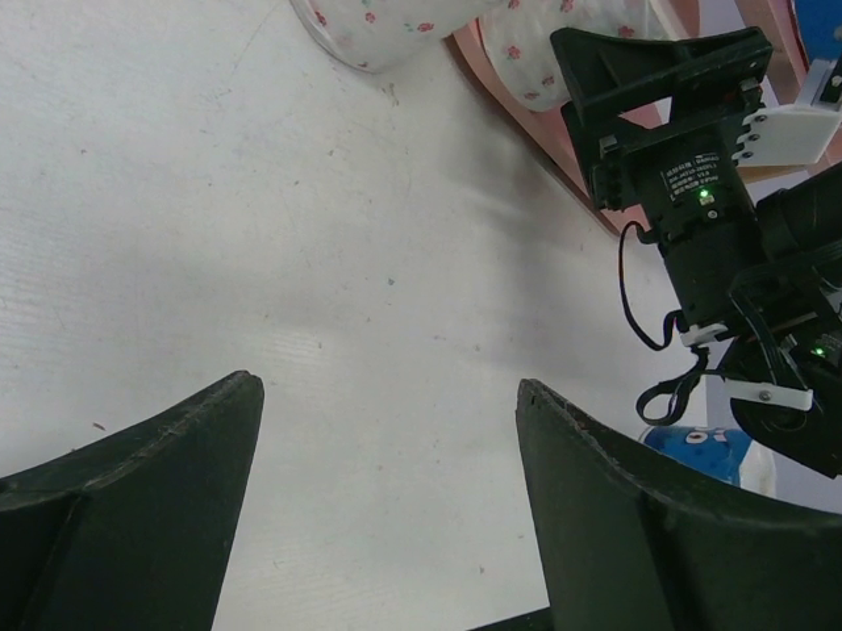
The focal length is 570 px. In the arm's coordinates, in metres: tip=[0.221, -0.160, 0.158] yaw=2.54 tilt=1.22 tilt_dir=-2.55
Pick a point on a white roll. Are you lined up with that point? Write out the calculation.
White roll: at (372, 32)
Where the gripper would land if lowered vertically: (155, 399)
Error right in the image ~ 0.087 m
Error up in the image ~ 0.209 m
Image right, in the arm's axes = (cos(yaw), sin(yaw)) = (cos(2.54), sin(2.54)) = (-0.824, 0.566)
Image up, in the arm's axes = (-sin(yaw), cos(yaw)) = (-0.566, -0.824)
Move = error right * image right + error up * image up = 0.087 * (-0.824, 0.566) + 0.209 * (-0.566, -0.824) = (-0.190, -0.123) m
Goal = tip + move = (0.221, -0.160) + (-0.190, -0.123) = (0.031, -0.283) m
Length of the move = sqrt((-0.190)**2 + (-0.123)**2) = 0.226 m
Lined up (within 0.02 m)? 0.226 >= 0.02, so no
